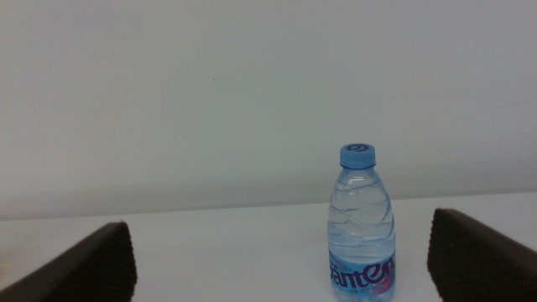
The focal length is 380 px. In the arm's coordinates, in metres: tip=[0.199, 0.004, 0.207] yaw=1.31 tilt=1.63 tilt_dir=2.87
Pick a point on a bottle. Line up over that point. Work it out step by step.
Bottle: at (361, 217)
Spot straight below the gripper: below the image
Error right in the image: about 0.070 m
Error up in the image: about 0.207 m
Image right, in the arm's axes = (cos(yaw), sin(yaw)) = (cos(1.31), sin(1.31)) = (0.258, 0.966)
Image up, in the arm's axes = (-sin(yaw), cos(yaw)) = (-0.966, 0.258)
Move = error right * image right + error up * image up = 0.070 * (0.258, 0.966) + 0.207 * (-0.966, 0.258) = (-0.182, 0.121) m
New position = tip + move = (0.199, 0.004) + (-0.182, 0.121) = (0.017, 0.125) m
Length of the move = sqrt((-0.182)^2 + 0.121^2) = 0.219 m
Lined up before moving (within 0.02 m)? 0.219 >= 0.02, so no
